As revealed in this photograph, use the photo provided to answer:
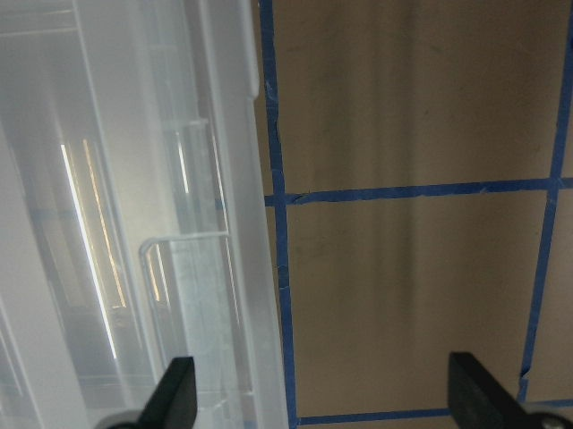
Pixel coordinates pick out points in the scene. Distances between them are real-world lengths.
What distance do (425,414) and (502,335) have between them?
116 mm

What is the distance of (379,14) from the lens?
0.309 m

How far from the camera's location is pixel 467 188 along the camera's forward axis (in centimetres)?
35.5

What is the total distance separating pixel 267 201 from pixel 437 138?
0.149 m

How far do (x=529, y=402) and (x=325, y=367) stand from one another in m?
0.222

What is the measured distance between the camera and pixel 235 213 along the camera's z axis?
0.188 metres

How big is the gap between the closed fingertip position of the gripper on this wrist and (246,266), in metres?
0.056

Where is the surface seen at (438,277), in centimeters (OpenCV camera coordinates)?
(13.7, 5.8, 38.2)

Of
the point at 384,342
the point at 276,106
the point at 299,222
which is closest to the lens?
the point at 276,106

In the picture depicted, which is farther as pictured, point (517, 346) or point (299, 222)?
point (517, 346)

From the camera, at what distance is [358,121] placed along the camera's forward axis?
33.4 centimetres

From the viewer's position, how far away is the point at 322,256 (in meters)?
0.371

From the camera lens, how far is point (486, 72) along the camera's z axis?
32.5 cm

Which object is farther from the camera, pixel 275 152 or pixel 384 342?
pixel 384 342

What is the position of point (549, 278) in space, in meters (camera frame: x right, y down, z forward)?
(0.242, 0.059, 0.385)

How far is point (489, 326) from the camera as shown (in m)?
0.401

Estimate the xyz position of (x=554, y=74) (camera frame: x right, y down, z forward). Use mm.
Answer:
(210, -111, 326)

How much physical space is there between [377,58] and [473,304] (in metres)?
0.242

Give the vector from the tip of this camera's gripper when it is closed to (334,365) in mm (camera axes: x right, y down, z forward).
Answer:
(33, 92, 250)

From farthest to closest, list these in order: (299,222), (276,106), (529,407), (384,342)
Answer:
(529,407) > (384,342) > (299,222) > (276,106)

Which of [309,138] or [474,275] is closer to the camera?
[309,138]

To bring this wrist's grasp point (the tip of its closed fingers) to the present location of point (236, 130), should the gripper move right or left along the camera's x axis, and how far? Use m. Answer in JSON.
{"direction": "left", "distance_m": 0.035}

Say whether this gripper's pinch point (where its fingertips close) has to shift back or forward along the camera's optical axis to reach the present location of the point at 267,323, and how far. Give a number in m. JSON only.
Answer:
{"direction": "forward", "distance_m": 0.040}

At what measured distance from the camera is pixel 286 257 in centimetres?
37.1

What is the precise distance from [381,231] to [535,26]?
0.197m

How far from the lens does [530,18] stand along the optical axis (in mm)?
313

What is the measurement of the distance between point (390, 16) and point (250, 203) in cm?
20.8
